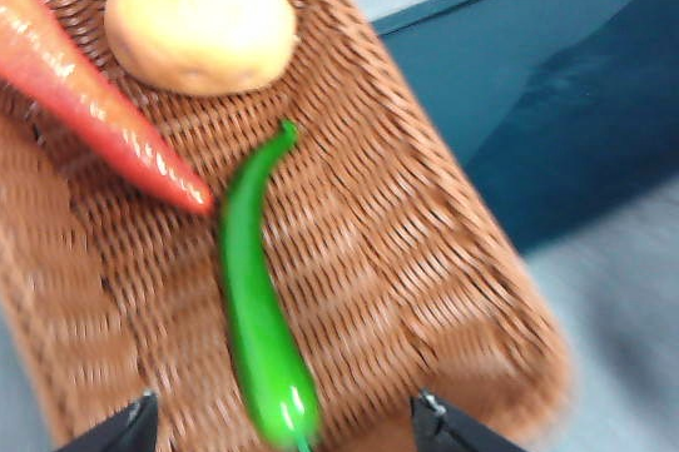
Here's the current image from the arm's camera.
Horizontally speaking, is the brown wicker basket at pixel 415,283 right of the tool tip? yes
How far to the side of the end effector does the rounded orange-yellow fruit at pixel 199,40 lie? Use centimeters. From here, 4.0cm left.
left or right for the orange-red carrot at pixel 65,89 Pretty sure it's left.
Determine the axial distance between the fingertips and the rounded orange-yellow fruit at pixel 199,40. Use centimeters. About 16.9cm along the axis.
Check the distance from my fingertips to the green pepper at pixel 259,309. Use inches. About 4.6in straight-line.
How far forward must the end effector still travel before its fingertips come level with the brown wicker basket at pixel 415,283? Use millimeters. It's 144mm.
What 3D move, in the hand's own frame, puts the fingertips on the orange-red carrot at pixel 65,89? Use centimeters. Go 9.7cm left, 6.9cm up and 15.2cm forward.
